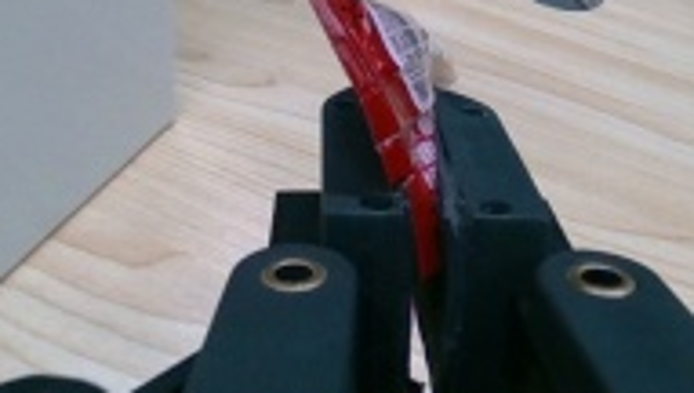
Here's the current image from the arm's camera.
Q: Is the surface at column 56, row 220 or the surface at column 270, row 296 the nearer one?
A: The surface at column 270, row 296
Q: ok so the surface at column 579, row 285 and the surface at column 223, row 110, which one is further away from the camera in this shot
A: The surface at column 223, row 110
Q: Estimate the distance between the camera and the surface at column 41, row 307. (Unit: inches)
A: Around 9.6 inches
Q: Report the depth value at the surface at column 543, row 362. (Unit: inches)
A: Around 2.9 inches
